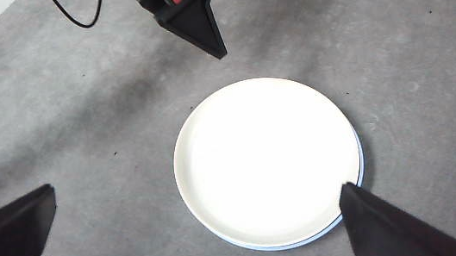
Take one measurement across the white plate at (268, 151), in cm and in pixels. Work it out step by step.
Actual span ≈ 20.1 cm
Edge pixels: (225, 239), (309, 87)
Apparent span = sqrt((309 - 225)^2 + (239 - 87)^2) = 174 px
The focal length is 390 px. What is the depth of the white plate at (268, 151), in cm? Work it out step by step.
Depth = focal length * actual span / apparent span = 390 * 20.1 / 174 = 45.1 cm
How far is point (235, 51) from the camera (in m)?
0.57
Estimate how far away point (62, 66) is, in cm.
67.4
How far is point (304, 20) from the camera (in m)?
0.57
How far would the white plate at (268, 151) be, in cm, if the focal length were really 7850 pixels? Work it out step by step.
Depth = focal length * actual span / apparent span = 7850 * 20.1 / 174 = 906.8 cm
